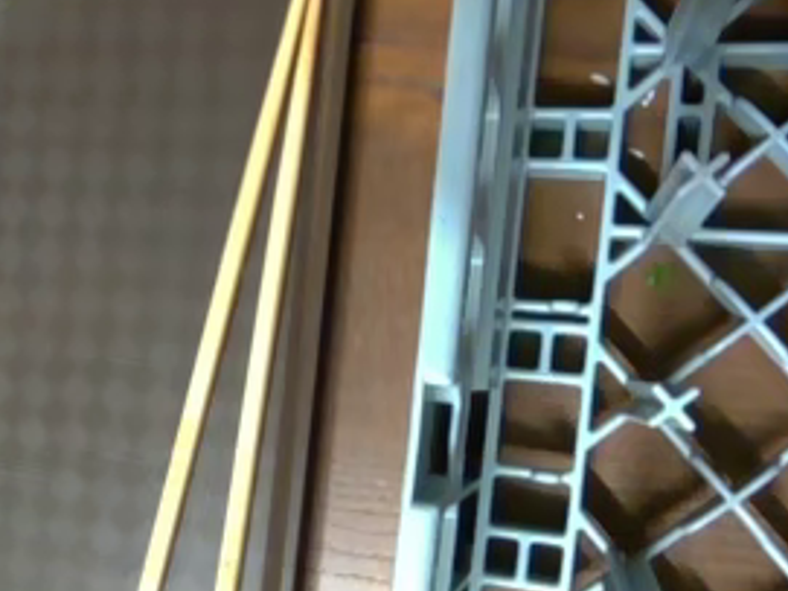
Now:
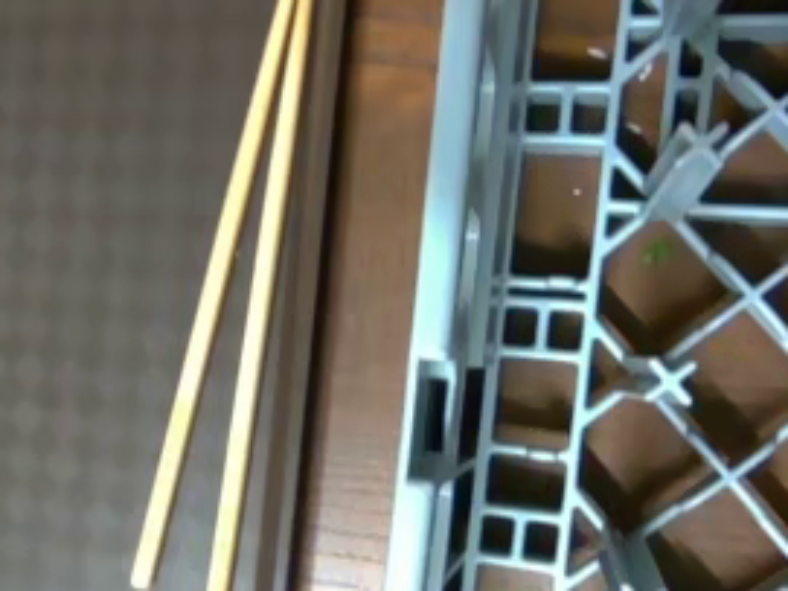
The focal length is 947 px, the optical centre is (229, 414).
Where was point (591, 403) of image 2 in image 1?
[595, 426]
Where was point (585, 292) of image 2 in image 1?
[589, 316]
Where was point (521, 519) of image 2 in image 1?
[526, 541]
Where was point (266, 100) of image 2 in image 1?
[272, 123]
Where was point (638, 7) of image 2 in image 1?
[640, 34]
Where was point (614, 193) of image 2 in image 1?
[618, 218]
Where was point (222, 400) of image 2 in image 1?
[228, 418]
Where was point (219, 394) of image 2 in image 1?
[225, 413]
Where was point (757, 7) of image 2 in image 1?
[758, 35]
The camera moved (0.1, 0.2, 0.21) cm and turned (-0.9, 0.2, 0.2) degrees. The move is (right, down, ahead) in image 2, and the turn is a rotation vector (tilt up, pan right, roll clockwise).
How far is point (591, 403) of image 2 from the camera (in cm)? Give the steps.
Match in image 1: (595, 426)
Lens distortion: small
Without the rotation = (595, 426) rotated by (0.9, -0.2, -0.2) degrees = (591, 410)
Parallax in y = 410 − 403 = 7 px, too small to triangulate
Depth ≈ 29.8 cm
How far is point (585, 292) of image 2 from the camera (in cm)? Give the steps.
Match in image 1: (589, 316)
Lens distortion: small
Without the rotation = (589, 316) rotated by (0.9, -0.2, -0.2) degrees = (585, 300)
Parallax in y = 300 − 292 = 8 px, too small to triangulate
Depth ≈ 29.2 cm
